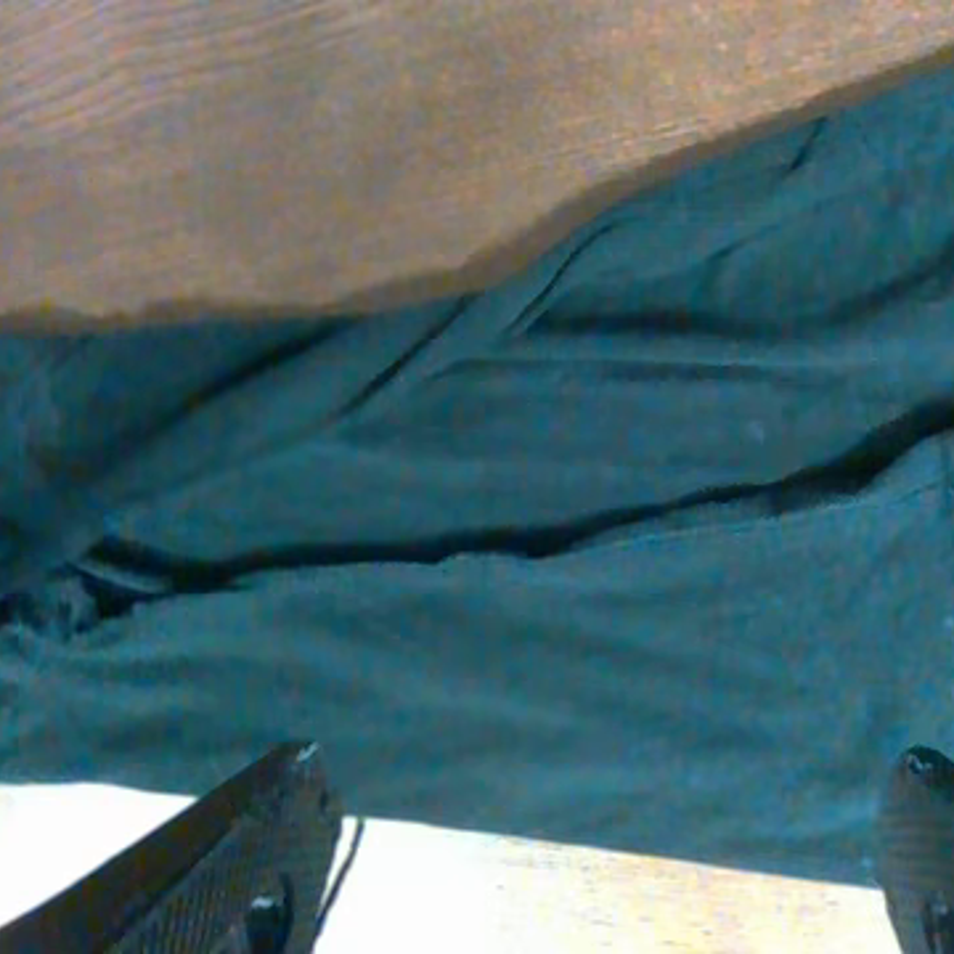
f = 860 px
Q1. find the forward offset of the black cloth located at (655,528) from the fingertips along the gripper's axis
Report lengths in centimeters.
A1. 17.8 cm.

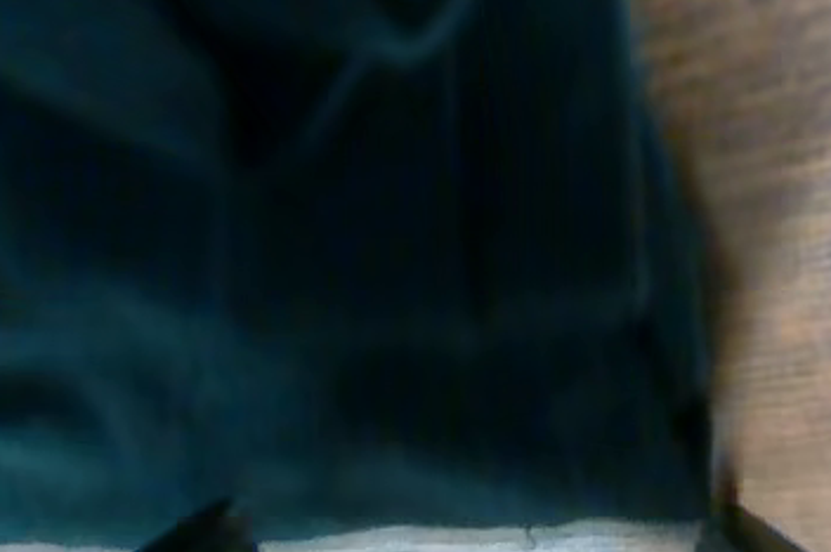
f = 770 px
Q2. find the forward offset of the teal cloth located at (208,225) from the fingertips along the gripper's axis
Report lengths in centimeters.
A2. 1.1 cm.

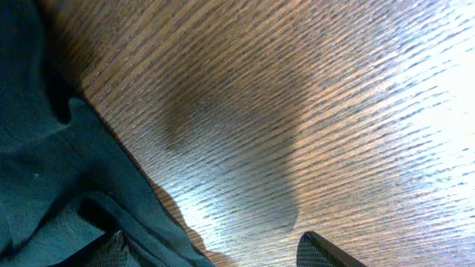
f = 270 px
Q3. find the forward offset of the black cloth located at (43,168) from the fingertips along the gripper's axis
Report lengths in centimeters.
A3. 3.0 cm.

